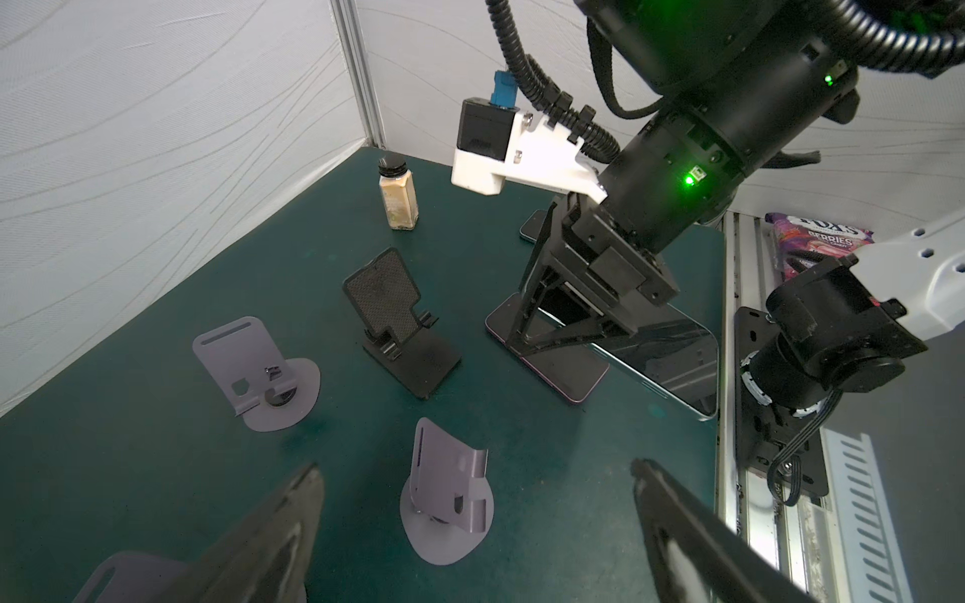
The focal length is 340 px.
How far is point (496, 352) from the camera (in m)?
0.414
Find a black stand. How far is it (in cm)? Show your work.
Position in the image: (390, 304)
Endpoints: (362, 268), (435, 389)
Size in the image = sqrt((435 - 362)^2 + (389 - 268)^2) = 141 px
True size ≈ 14.9 cm
Depth = focal length * true size / size in the image = 340 * 14.9 / 141 = 35.9 cm
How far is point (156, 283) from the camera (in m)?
0.497
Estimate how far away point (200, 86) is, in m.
0.471
